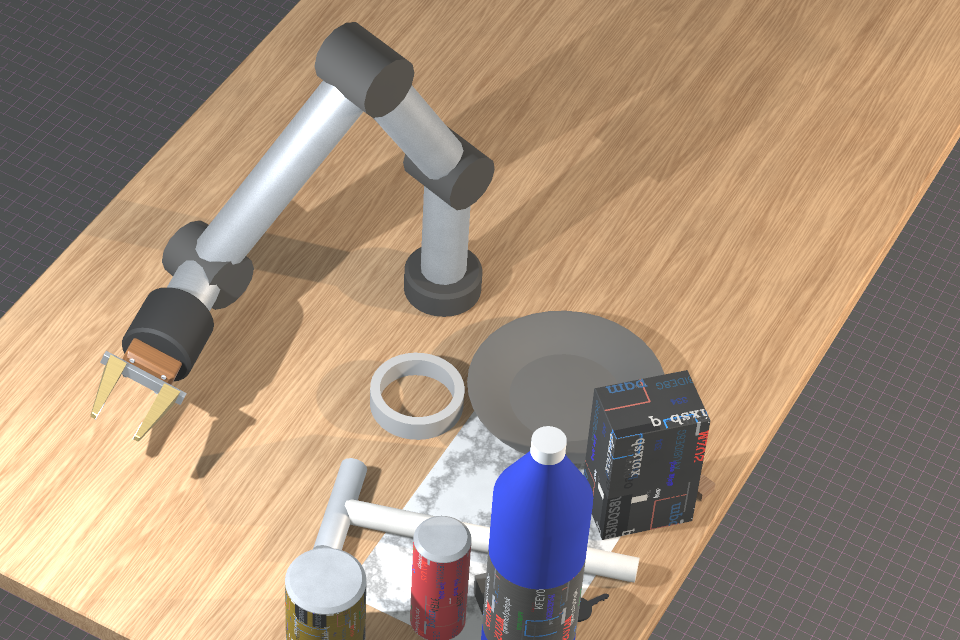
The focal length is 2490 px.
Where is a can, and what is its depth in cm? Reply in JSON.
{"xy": [325, 596], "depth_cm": 224.6}
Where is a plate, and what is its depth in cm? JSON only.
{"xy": [552, 375], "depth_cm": 257.3}
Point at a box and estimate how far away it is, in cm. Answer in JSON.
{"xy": [645, 453], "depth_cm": 235.3}
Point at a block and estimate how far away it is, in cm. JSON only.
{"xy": [705, 487], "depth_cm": 247.6}
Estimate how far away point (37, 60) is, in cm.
403.7
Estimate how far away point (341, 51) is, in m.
2.282
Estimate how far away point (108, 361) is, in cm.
237.4
